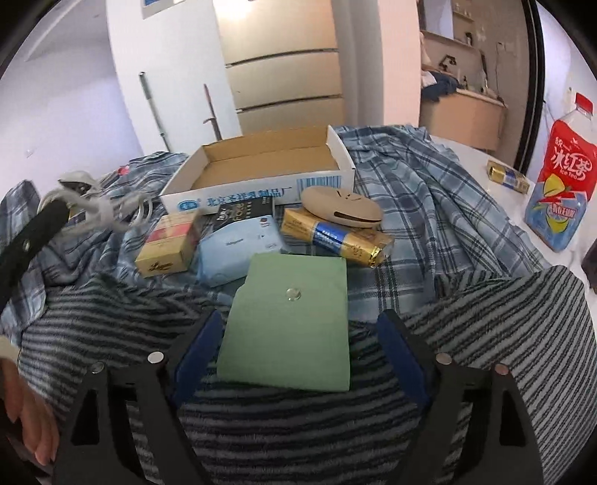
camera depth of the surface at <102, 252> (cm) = 23.0
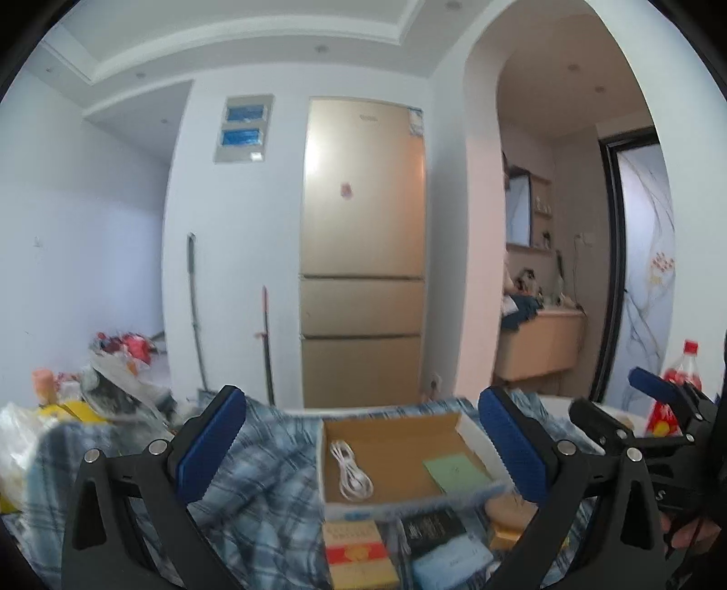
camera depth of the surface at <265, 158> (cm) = 144.4
